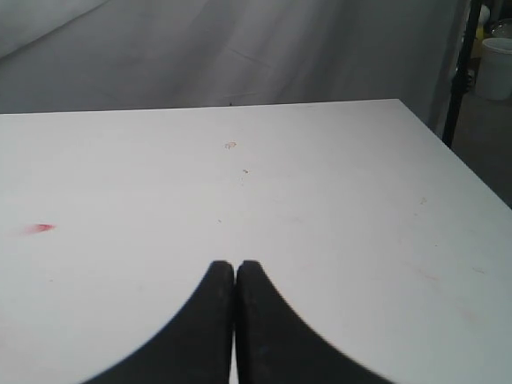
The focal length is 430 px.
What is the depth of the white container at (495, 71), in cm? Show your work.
Physical size ≈ 34.5 cm
Edge pixels: (493, 38), (493, 99)
Size in pixels = 99 - 38 = 61 px
Distance = focal length × physical size / size in pixels = 430 × 34.5 / 61 = 243.2 cm
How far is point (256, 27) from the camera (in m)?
0.918
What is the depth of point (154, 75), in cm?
94.5
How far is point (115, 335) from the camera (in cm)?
32.3
